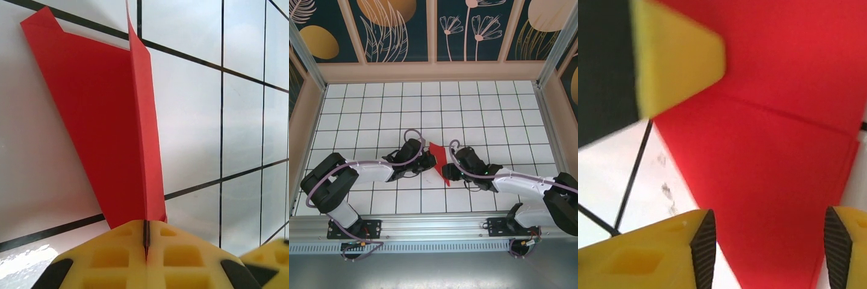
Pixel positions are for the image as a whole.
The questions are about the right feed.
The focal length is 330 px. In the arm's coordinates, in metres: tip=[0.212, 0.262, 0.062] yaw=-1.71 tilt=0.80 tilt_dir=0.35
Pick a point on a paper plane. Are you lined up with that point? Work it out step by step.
Paper plane: pixel (788, 24)
Going straight down, the gripper lands at: (824, 209)
Error right in the image: about -0.011 m
Error up in the image: about 0.085 m
Image right, in the arm's axes = (cos(yaw), sin(yaw)) = (cos(-1.71), sin(-1.71)) = (-0.139, -0.990)
Image up, in the arm's axes = (-sin(yaw), cos(yaw)) = (0.990, -0.139)
Move = error right * image right + error up * image up = -0.011 * (-0.139, -0.990) + 0.085 * (0.990, -0.139) = (0.086, -0.001) m
Target = tip + move = (0.212, 0.262) + (0.086, -0.001) = (0.298, 0.261) m
Length of the move = sqrt(0.086^2 + (-0.001)^2) = 0.086 m
Lined up (within 0.02 m)? 0.086 >= 0.02, so no
